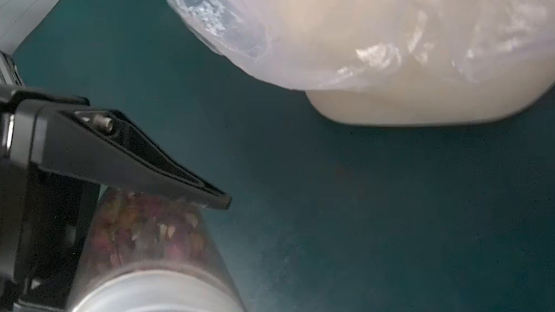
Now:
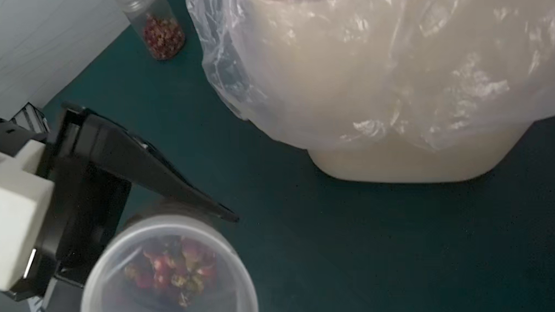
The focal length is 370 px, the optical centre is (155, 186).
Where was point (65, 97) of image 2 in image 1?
[34, 41]
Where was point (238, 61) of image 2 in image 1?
out of view
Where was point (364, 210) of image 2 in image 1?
[371, 159]
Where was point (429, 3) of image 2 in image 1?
out of view
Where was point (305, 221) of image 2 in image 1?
[302, 173]
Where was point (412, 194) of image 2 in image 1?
[430, 138]
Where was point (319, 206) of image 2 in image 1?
[318, 156]
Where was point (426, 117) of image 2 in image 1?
[463, 34]
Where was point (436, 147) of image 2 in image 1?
[475, 79]
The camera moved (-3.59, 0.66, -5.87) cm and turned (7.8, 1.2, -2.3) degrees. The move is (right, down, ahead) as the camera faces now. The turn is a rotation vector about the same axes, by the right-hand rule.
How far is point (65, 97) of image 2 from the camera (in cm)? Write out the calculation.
Match in image 1: (34, 41)
Lens distortion: small, but non-square pixels can throw off triangulation
Depth by eye ≈ 72.7 cm
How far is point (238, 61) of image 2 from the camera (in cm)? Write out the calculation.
Match in image 1: out of view, so can't triangulate
Depth by eye ≈ 26.7 cm
